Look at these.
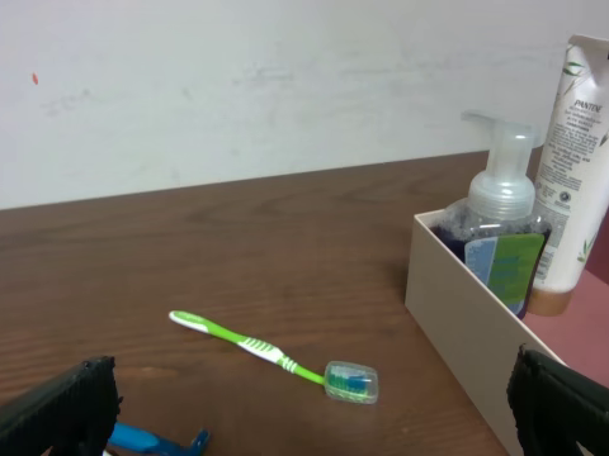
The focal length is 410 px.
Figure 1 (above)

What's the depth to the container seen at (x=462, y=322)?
26.7 cm
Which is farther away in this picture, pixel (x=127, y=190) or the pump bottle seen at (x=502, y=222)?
pixel (x=127, y=190)
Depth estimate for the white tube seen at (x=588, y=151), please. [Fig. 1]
27.2 cm
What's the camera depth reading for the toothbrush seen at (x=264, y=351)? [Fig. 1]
31.2 cm
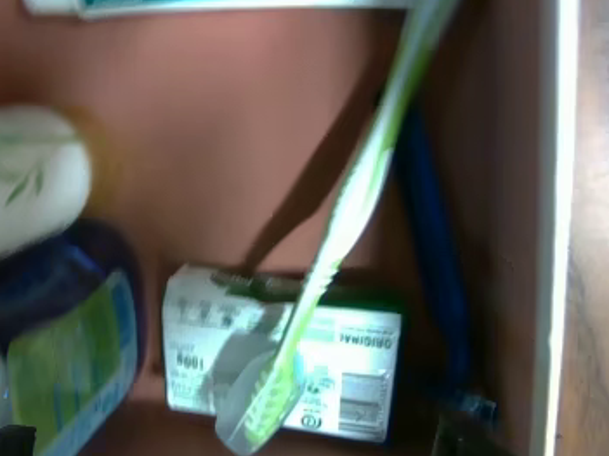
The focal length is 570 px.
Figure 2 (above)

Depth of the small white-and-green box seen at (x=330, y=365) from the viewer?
19.9 cm
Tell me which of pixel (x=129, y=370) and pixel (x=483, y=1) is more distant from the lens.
pixel (x=129, y=370)
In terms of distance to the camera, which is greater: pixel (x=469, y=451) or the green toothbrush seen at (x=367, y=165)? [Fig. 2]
the green toothbrush seen at (x=367, y=165)
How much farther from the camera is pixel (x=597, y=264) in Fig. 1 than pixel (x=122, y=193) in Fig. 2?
15.1 cm
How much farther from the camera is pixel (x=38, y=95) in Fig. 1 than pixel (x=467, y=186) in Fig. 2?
31.3 cm
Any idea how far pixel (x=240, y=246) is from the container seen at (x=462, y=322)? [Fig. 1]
26.6 cm
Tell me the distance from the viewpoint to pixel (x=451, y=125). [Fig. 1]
64.3 cm
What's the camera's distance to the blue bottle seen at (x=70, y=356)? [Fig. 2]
17.4 cm
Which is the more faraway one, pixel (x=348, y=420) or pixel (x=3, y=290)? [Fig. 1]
pixel (x=3, y=290)
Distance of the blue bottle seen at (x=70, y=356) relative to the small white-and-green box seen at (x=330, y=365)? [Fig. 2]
8.9 cm
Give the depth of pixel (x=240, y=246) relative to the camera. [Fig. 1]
46.3 cm
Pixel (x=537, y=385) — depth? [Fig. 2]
12.8 cm
